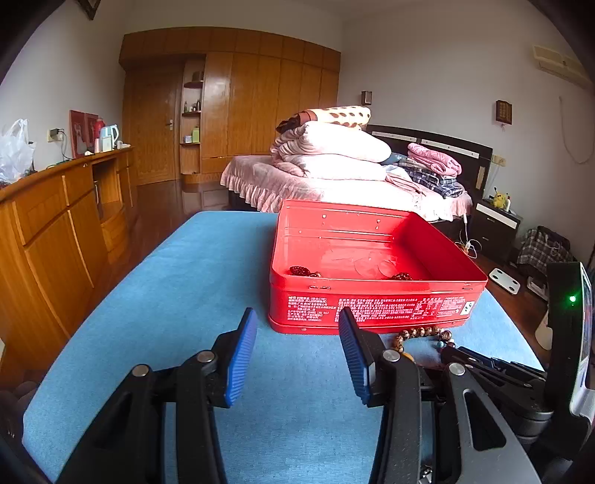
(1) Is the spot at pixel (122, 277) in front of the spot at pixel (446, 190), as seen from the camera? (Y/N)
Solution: Y
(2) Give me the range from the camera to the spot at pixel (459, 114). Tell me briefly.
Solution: Approximately 171 centimeters.
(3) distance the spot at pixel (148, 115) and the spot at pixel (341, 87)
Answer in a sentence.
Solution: I'd say 326 centimeters.
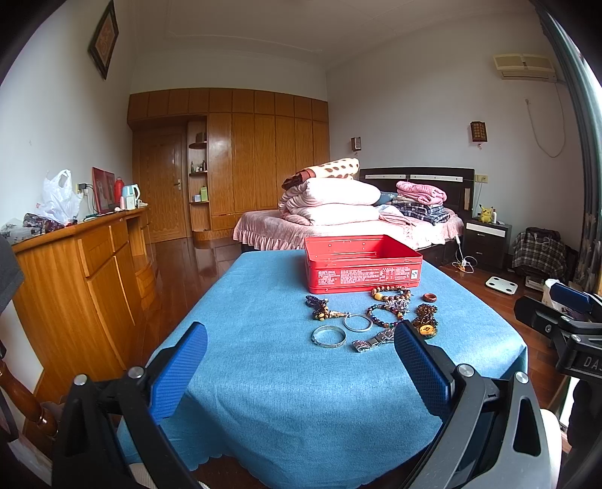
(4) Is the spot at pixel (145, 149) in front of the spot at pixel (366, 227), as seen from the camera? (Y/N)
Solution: N
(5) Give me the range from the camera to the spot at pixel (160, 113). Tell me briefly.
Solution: Approximately 252 centimeters.
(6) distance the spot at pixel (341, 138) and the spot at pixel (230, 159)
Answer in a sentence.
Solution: I'd say 201 centimeters.
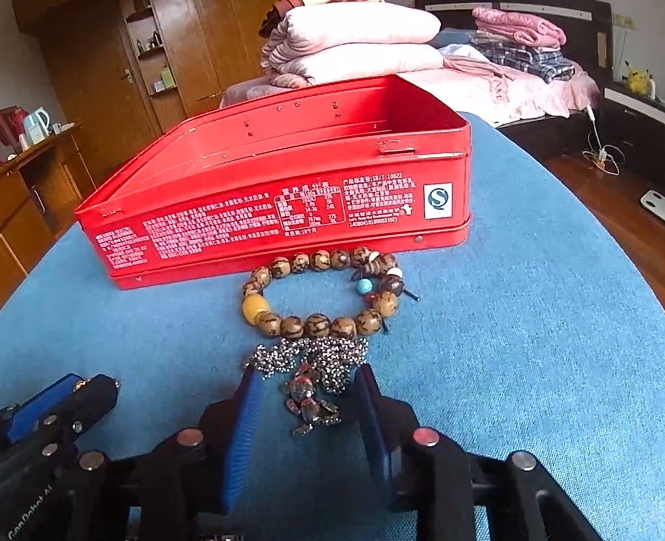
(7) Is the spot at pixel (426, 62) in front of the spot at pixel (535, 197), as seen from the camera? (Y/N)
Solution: N
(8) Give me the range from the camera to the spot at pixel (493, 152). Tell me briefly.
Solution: Approximately 28 centimeters.
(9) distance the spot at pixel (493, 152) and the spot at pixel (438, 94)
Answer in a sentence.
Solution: I'd say 86 centimeters.
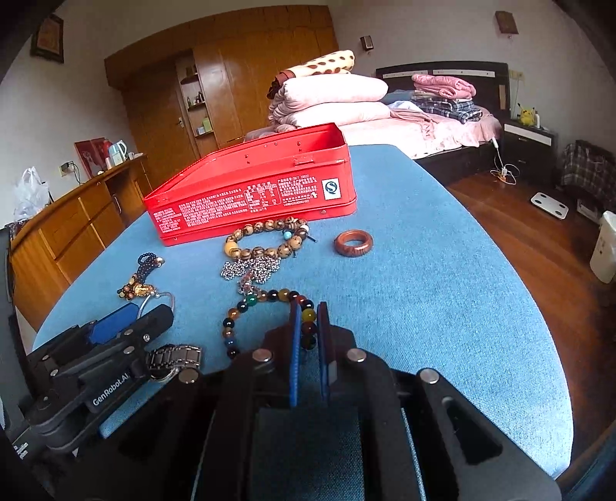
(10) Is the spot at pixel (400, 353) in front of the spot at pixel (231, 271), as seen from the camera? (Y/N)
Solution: Y
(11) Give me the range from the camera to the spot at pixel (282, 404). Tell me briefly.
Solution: Approximately 6 centimeters.
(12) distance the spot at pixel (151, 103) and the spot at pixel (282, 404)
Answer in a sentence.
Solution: I'd say 426 centimeters.
